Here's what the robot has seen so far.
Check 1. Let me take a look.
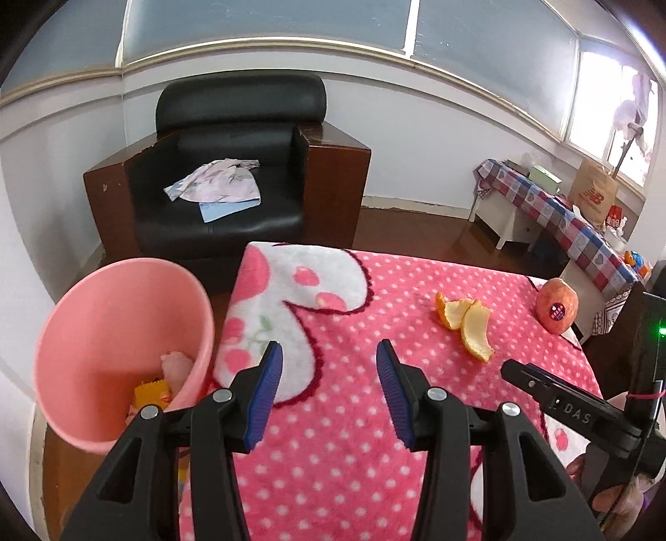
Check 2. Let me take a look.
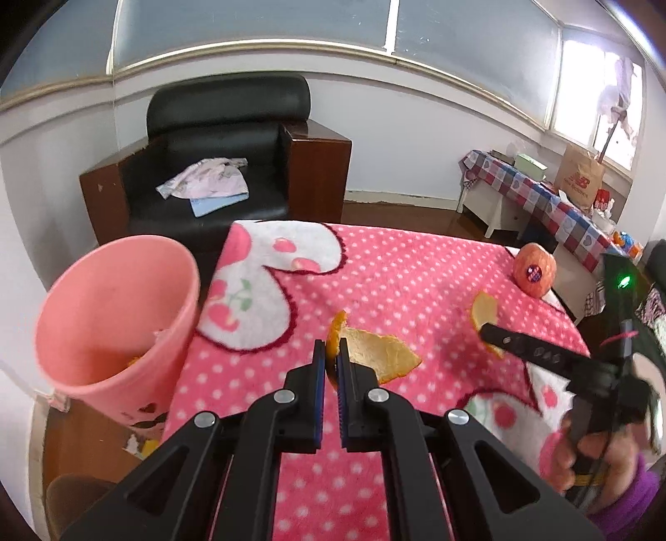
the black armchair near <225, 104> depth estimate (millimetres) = 904
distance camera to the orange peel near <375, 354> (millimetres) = 153
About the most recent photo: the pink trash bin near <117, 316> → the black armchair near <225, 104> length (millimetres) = 1091
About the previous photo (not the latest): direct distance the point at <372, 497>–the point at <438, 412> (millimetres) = 141
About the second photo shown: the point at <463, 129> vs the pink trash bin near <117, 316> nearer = pink trash bin near <117, 316>
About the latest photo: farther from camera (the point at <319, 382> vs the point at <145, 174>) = point at <145, 174>
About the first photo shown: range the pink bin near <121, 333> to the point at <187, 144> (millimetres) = 974
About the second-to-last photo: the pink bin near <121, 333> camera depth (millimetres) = 259
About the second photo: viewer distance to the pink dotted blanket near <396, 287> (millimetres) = 296
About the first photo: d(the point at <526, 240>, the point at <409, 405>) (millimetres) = 2072
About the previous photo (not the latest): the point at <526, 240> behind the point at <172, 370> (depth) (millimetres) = 1194
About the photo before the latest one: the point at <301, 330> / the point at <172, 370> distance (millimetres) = 234
